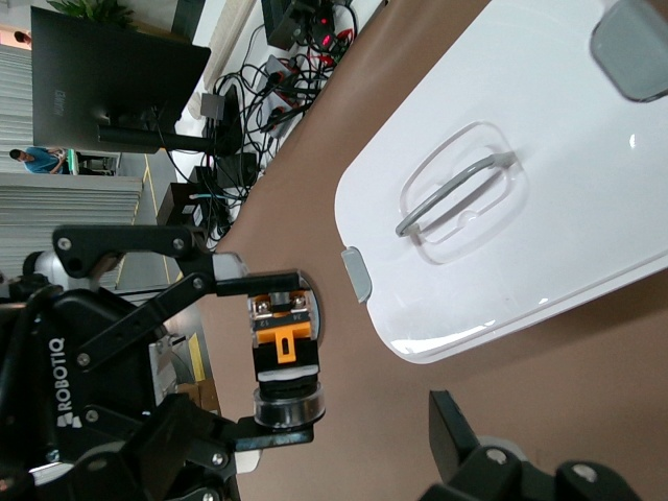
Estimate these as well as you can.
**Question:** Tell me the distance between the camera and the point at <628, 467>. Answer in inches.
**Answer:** 15.2 in

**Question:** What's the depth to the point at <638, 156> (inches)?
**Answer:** 9.6 in

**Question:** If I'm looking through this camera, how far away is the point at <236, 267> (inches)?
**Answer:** 8.4 in

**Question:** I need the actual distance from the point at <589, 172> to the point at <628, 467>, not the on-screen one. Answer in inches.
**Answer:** 12.1 in

